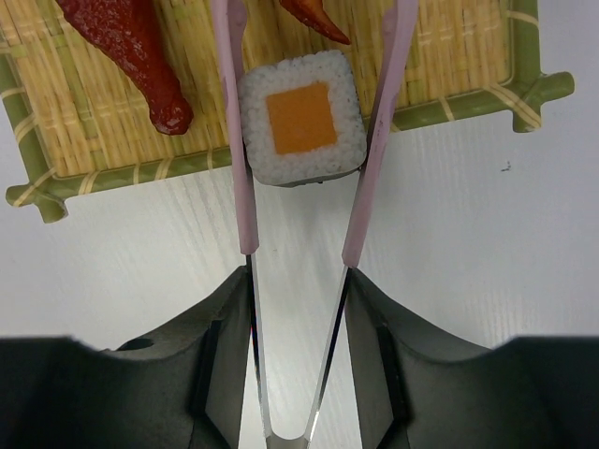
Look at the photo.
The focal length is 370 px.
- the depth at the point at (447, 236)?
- 18.3 cm
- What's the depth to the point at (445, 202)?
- 17.7 cm
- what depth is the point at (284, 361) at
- 22.1 cm
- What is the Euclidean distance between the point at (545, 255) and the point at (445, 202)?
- 6.1 cm
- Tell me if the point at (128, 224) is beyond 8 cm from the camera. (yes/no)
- yes
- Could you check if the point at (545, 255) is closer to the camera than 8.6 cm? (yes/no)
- no
